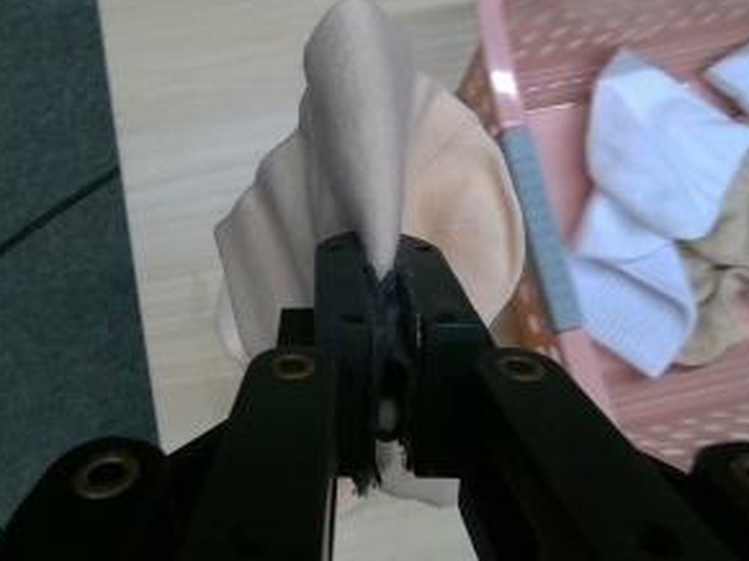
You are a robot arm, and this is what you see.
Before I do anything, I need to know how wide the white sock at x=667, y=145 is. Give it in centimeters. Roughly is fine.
~7 cm

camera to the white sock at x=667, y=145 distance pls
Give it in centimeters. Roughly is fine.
~28 cm

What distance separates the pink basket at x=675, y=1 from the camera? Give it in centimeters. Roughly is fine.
~27 cm

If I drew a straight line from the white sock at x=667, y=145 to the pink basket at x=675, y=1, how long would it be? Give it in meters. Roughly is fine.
~0.07 m

